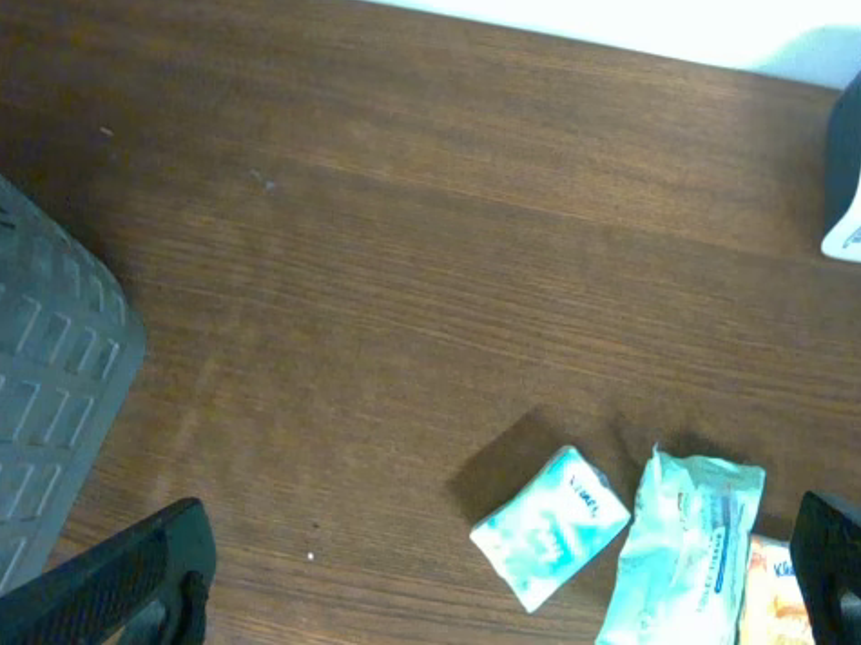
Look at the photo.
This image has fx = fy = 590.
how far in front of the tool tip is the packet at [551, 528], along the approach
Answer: About 16.4 cm.
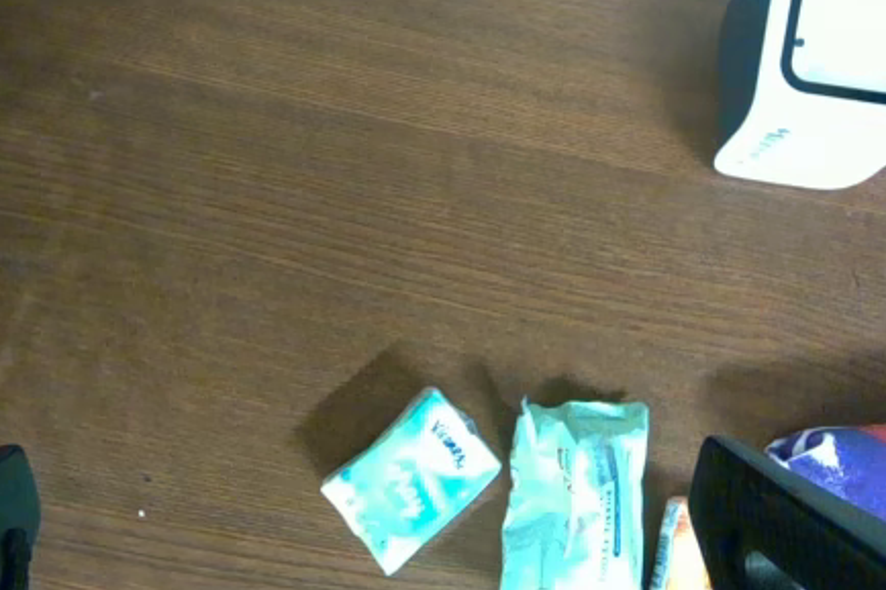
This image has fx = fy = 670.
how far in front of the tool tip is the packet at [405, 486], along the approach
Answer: About 16.2 cm.
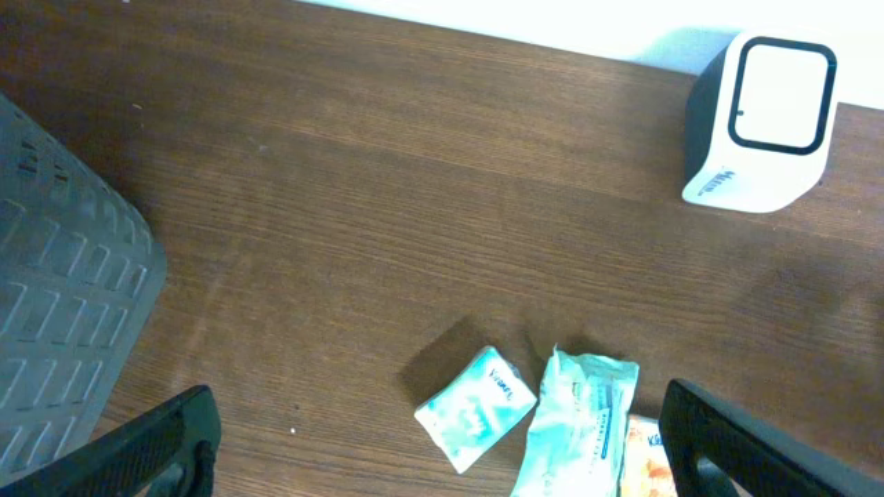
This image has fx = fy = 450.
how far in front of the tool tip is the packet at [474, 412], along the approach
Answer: About 16.3 cm.
